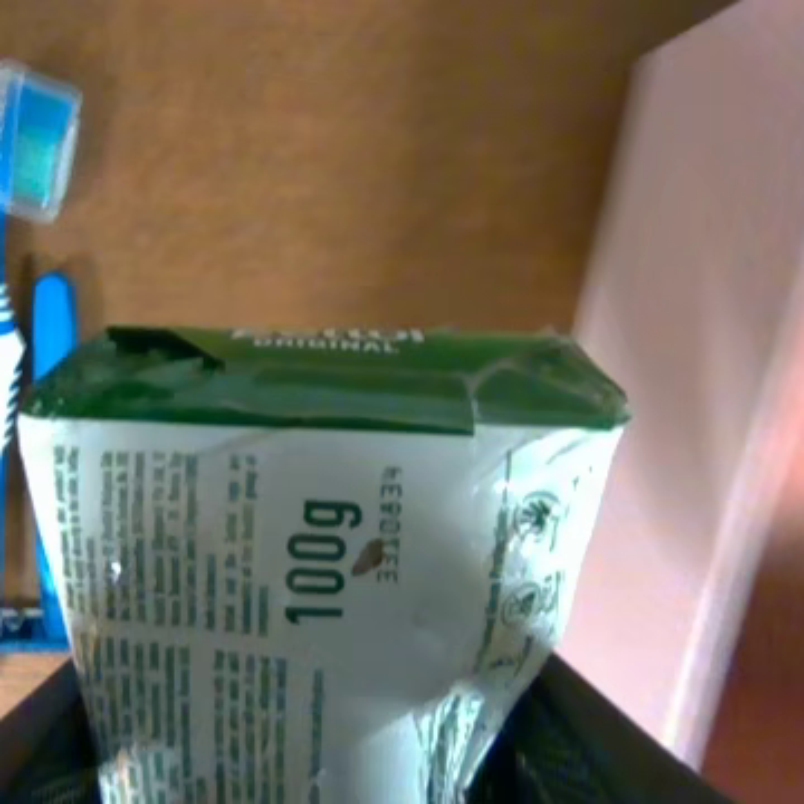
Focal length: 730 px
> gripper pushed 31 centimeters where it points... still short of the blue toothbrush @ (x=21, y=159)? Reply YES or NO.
NO
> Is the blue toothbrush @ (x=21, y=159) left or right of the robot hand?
left
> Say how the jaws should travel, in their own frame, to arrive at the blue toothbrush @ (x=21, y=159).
8.0 centimeters to the left, 4.6 centimeters up, 13.3 centimeters forward
